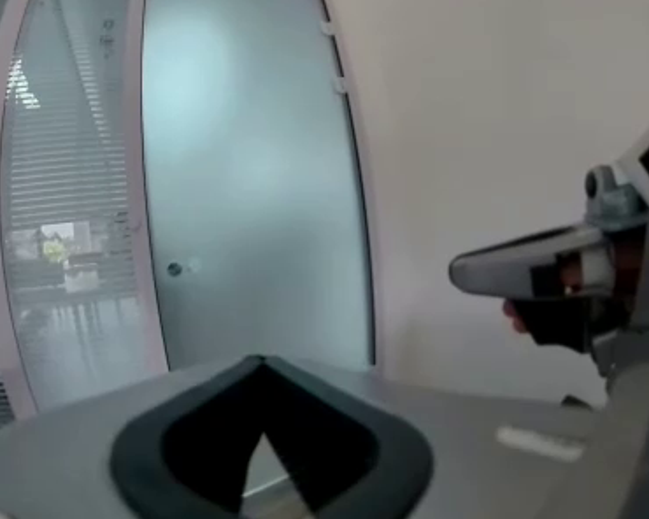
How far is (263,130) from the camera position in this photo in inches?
30.97

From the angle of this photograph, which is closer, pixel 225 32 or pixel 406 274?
pixel 225 32

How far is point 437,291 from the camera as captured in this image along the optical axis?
1124 mm

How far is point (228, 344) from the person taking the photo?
749 mm

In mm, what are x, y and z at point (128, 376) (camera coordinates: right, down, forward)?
(-504, 341, 564)

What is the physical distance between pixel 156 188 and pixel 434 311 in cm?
113.8

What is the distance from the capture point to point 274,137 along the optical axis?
0.813 meters

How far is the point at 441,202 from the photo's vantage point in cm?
105.8

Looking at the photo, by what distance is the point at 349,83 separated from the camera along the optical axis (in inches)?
40.01

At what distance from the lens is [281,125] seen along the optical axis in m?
0.828

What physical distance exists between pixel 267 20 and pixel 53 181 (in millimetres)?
966

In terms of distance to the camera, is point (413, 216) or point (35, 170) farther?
point (413, 216)

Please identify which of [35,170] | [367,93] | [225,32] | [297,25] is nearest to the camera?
[35,170]

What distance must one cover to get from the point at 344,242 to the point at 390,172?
1.331 feet

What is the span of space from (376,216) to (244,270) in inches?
24.05

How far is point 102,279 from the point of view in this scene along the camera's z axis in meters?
0.513

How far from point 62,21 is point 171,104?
471 millimetres

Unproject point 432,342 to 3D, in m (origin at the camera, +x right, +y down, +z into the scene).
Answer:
(0.471, 0.358, 1.152)

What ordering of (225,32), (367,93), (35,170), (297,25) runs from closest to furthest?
1. (35,170)
2. (225,32)
3. (297,25)
4. (367,93)

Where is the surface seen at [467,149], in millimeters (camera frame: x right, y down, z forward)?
(560, -393, 946)

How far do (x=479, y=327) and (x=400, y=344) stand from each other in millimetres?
361

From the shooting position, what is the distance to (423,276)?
1156 millimetres

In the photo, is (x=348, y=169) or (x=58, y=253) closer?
(x=58, y=253)
